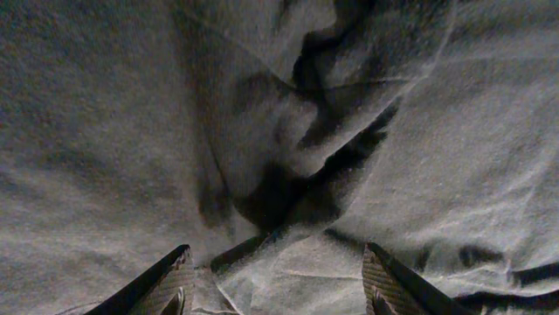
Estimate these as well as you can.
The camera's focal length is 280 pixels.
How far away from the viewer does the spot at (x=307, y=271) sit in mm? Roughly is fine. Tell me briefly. 147 millimeters, roughly.
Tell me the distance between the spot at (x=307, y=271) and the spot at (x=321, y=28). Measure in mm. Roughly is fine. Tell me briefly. roughly 116 millimeters
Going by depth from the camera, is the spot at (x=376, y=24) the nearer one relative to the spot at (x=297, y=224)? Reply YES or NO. YES.
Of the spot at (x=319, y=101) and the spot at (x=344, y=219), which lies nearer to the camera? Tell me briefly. The spot at (x=319, y=101) is nearer.
